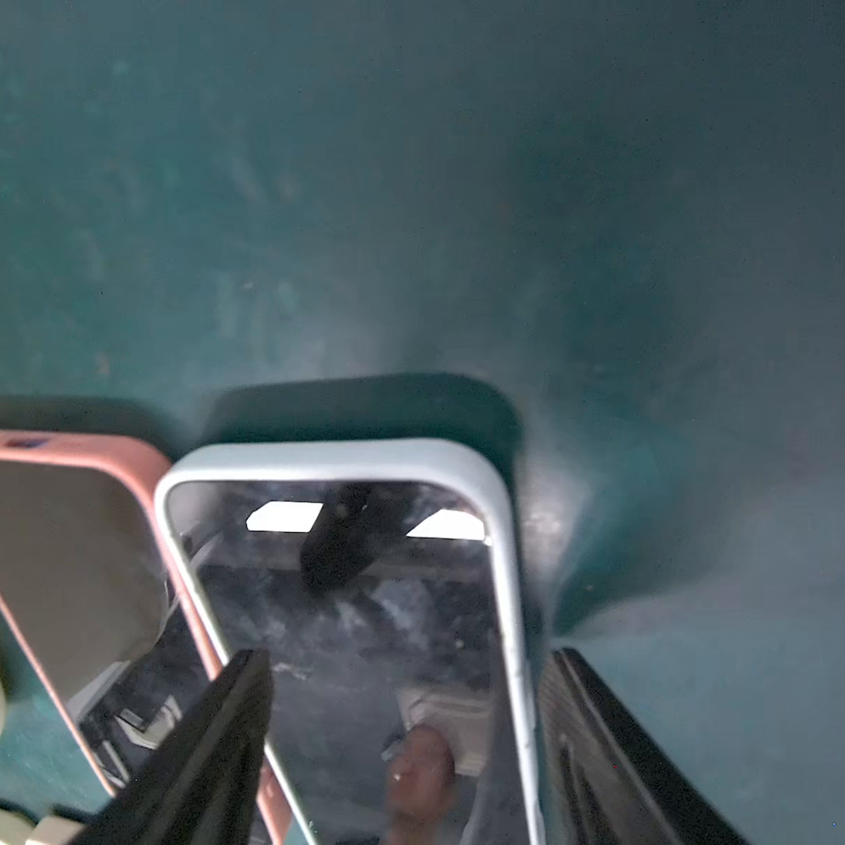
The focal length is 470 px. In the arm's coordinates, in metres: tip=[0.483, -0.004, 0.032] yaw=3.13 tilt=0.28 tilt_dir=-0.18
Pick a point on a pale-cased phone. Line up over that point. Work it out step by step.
Pale-cased phone: at (347, 584)
Going straight down, the gripper lands at: (405, 651)
Offset right in the image ≈ -0.012 m
Offset up in the image ≈ 0.015 m
Image right, in the arm's axes = (cos(yaw), sin(yaw)) = (cos(3.13), sin(3.13)) = (-1.000, 0.012)
Image up, in the arm's axes = (-sin(yaw), cos(yaw)) = (-0.012, -1.000)
Move = offset right × image right + offset up × image up = -0.012 × (-1.000, 0.012) + 0.015 × (-0.012, -1.000) = (0.012, -0.015) m
New position = tip + move = (0.483, -0.004) + (0.012, -0.015) = (0.495, -0.019) m
Length of the move = √(0.012² + (-0.015)²) = 0.019 m
Lined up before the move (within 0.02 m)? 0.019 < 0.02, so yes
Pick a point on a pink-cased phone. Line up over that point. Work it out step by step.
Pink-cased phone: at (55, 555)
Going straight down, the gripper lands at: (405, 651)
Offset right in the image ≈ -0.096 m
Offset up in the image ≈ 0.001 m
Image right, in the arm's axes = (cos(yaw), sin(yaw)) = (cos(3.13), sin(3.13)) = (-1.000, 0.012)
Image up, in the arm's axes = (-sin(yaw), cos(yaw)) = (-0.012, -1.000)
Move = offset right × image right + offset up × image up = -0.096 × (-1.000, 0.012) + 0.001 × (-0.012, -1.000) = (0.096, -0.002) m
New position = tip + move = (0.483, -0.004) + (0.096, -0.002) = (0.579, -0.006) m
Length of the move = √(0.096² + (-0.002)²) = 0.096 m
Lined up before the move (within 0.02 m)? 0.096 ≥ 0.02, so no
